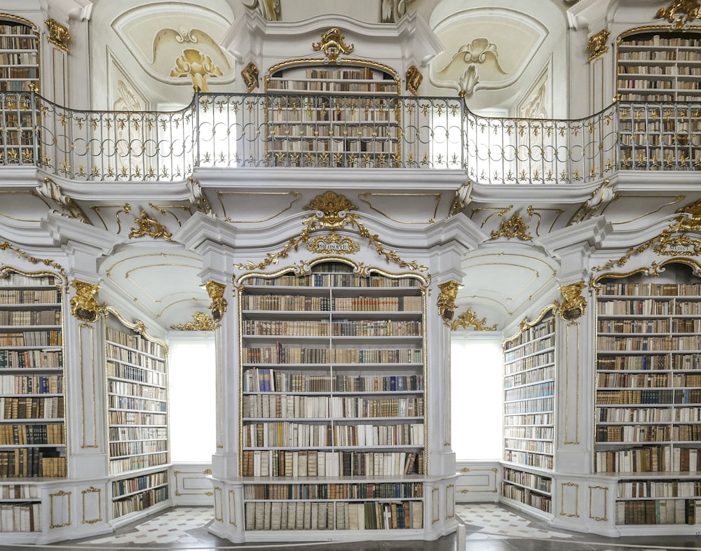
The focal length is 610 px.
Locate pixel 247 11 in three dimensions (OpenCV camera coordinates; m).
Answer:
(-1.14, -2.92, 6.70)

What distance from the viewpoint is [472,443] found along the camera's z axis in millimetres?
8336

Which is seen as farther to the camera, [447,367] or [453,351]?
[453,351]

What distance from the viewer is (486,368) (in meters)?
8.40

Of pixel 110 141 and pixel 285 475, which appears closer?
pixel 285 475

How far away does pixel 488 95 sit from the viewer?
9.10 metres

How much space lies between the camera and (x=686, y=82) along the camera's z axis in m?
6.86

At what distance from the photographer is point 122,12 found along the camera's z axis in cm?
726

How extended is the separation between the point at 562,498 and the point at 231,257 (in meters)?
4.17

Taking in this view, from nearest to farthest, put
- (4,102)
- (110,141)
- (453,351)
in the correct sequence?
(4,102)
(110,141)
(453,351)

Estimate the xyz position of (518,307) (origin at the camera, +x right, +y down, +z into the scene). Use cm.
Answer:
(218, 42, 787)

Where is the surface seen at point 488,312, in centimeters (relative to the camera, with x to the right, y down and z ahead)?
(189, 51, 827)

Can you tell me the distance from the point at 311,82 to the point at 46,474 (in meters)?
4.94

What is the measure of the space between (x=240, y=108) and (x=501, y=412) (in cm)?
522

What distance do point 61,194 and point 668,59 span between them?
6.72 meters

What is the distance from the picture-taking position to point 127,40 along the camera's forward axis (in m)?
7.80

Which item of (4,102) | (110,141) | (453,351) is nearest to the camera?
(4,102)

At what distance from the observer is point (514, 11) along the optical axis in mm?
7559

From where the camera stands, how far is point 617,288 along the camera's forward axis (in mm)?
6488

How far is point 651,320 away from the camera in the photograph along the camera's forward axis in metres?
6.48

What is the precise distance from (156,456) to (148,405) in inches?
25.3

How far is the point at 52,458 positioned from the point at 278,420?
7.31 ft
